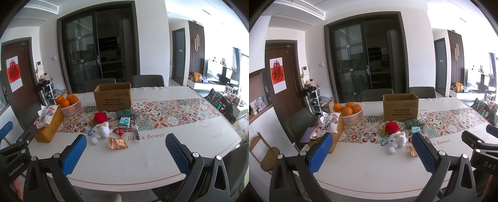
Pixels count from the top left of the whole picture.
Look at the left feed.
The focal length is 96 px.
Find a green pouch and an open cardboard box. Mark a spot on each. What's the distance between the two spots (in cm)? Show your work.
Green pouch: at (127, 113), depth ≈ 57.3 cm
Open cardboard box: at (113, 97), depth ≈ 58.4 cm
Offset across the image ≈ 13.0 cm
Depth offset = 58.4 − 57.3 = 1.1 cm
Total distance = √(offset across the image² + depth offset²) = √(13.0² + 1.1²) = 13.0 cm
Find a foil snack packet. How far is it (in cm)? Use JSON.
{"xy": [117, 143], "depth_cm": 39.1}
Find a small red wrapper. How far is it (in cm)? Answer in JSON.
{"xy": [119, 132], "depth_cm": 46.3}
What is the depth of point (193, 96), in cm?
75.0
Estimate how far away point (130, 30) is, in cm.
142.1
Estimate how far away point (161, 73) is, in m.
1.698
